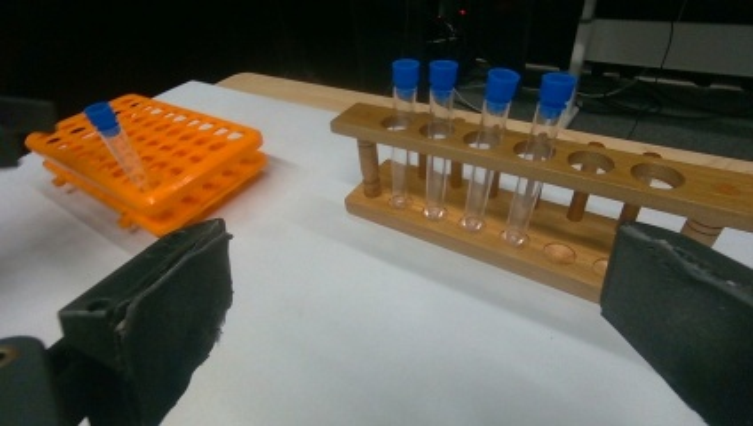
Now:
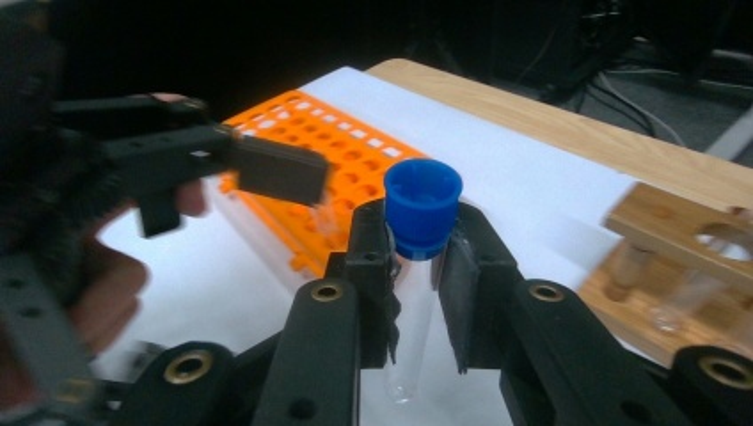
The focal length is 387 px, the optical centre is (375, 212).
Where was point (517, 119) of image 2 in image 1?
[337, 105]
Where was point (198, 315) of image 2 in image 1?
[28, 279]
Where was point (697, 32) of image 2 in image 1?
[513, 50]
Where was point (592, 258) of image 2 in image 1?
hidden
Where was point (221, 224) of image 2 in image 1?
[58, 211]
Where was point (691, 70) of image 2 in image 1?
hidden
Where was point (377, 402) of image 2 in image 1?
hidden
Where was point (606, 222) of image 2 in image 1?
[332, 128]
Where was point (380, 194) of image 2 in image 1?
[195, 152]
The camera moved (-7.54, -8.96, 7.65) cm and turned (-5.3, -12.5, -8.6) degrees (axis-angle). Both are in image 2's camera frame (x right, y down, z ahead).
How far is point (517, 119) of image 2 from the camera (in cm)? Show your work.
Match in image 1: (337, 105)
Lens distortion: small
Corrected for the turn = (337, 105) rotated by (5.3, 12.5, 8.6) degrees = (442, 66)
Disparity in x = 442 - 517 = -75 px
Pixels from centre = 442 - 375 = 67 px
Depth = (focal length * move right - pixels from centre * move ahead) / disparity = (387 * (-7.54) - 67 * 7.65) / (-75) = (-2917.98 - 512.55) / (-75) = -3430.53 / (-75) = 45.7 cm
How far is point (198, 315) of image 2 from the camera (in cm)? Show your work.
Match in image 1: (28, 279)
Lens distortion: small
Corrected for the turn = (28, 279) rotated by (5.3, 12.5, 8.6) degrees = (156, 197)
Disparity in y = 197 - 315 = -118 px
Pixels from centre = 197 - 212 = -15 px
Depth = (focal length * move down - pixels from centre * move ahead) / disparity = (387 * (-8.96) - (-15) * 7.65) / (-118) = (-3467.52 - (-114.75)) / (-118) = -3352.77 / (-118) = 28.4 cm
